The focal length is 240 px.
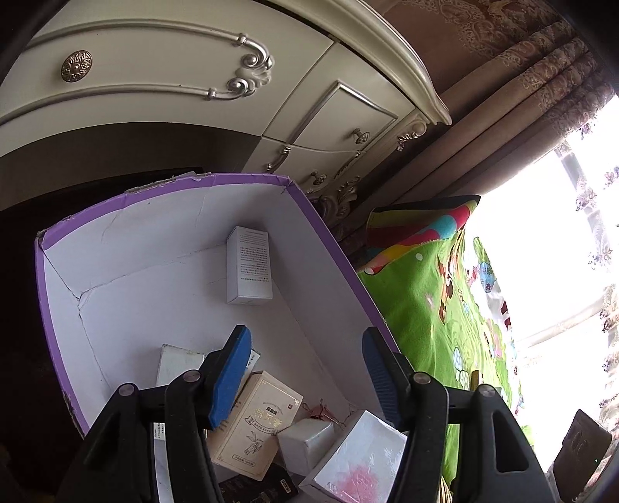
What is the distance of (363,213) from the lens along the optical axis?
22.97 inches

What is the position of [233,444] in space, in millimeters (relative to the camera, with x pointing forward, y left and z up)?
(150, 59, -146)

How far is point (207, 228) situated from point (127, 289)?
10.9 cm

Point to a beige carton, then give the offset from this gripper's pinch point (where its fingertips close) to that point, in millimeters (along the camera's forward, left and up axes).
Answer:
(257, 420), offset (41, 41, -97)

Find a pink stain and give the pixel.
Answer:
(356, 485)

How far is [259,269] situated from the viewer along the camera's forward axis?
258 millimetres

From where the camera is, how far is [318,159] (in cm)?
35.2

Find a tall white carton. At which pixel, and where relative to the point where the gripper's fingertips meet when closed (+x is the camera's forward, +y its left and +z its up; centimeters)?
(250, 265), offset (12.2, 5.9, 3.6)

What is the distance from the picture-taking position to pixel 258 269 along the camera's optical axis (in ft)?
0.841

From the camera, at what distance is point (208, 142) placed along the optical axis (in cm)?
23.4

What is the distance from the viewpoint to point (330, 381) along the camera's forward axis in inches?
11.40

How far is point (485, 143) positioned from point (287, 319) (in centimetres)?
54.7

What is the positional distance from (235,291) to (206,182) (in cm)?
11.3

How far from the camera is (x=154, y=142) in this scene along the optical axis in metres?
0.194

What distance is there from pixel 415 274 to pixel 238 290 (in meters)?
0.193

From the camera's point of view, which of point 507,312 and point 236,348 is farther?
point 507,312

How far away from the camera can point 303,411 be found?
9.73 inches

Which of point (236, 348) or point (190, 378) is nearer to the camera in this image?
point (190, 378)

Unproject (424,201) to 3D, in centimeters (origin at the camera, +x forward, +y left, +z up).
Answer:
(47.2, -26.7, 14.7)

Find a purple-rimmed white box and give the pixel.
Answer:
(163, 190)

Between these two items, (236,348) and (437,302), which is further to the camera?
(437,302)
